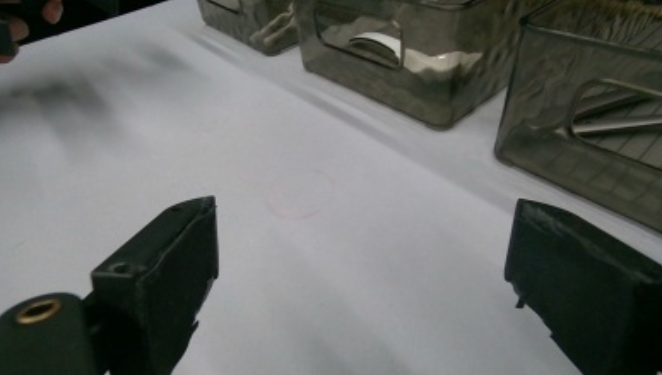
[request] How far does the spot at pixel column 233, row 9 lie from the point of view of this shot?
[reply] 14.3 inches
[request] Report the point-to-point distance between the spot at pixel column 233, row 9 and the spot at pixel column 594, row 26.
[reply] 11.8 inches
[request] Guess how far the spot at pixel column 307, row 244 is from the lens.
[reply] 7.3 inches
[request] What's the z-distance of the spot at pixel column 594, row 26 from the camera?
[reply] 9.0 inches
[request] How much distance separates the camera from the spot at pixel column 183, row 233?
[reply] 2.9 inches
[request] The spot at pixel column 645, row 5 is further than the spot at pixel column 112, row 279 by how much?
[reply] 8.8 inches
[request] What's the spatial distance between the spot at pixel column 183, row 233 and the spot at pixel column 112, row 279?
[reply] 0.7 inches
